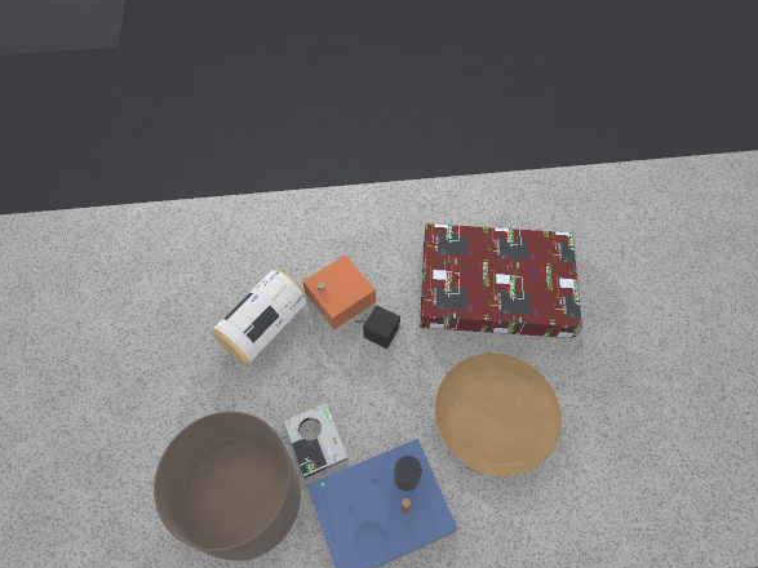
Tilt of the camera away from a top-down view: 29°
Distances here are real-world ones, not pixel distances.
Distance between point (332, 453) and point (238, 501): 125 mm
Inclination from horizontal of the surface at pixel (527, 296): 0°
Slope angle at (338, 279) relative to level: 0°
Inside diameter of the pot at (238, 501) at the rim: 139 mm
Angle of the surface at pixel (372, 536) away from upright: 90°
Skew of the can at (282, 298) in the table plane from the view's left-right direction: 52°
